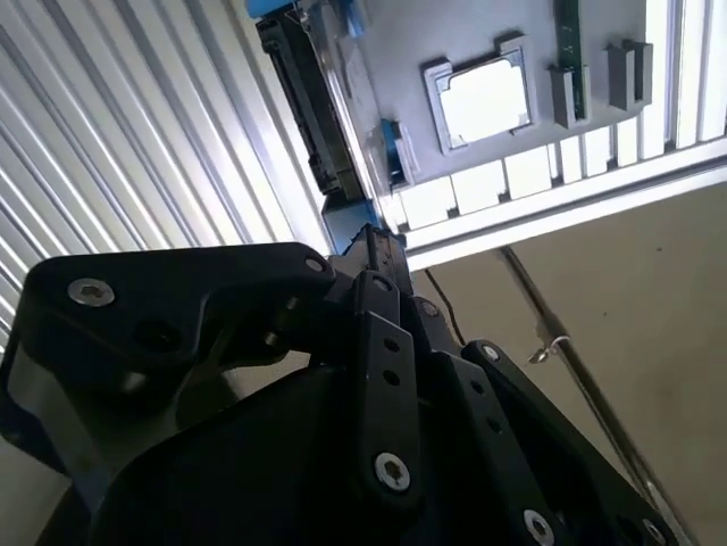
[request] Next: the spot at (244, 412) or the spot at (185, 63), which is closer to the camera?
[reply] the spot at (244, 412)
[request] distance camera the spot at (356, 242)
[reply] 15.7 cm
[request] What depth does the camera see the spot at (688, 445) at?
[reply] 155.7 cm
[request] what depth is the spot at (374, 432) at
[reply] 7.1 cm
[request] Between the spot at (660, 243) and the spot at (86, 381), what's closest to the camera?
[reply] the spot at (86, 381)
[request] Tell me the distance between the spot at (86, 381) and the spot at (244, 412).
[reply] 2.4 cm
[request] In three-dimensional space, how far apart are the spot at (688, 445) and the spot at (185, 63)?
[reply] 193.6 cm
